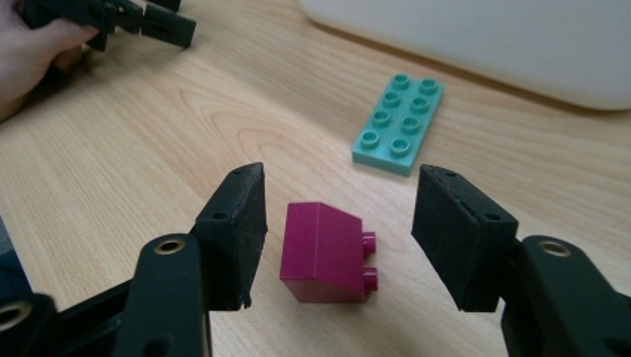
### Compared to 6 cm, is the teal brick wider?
no

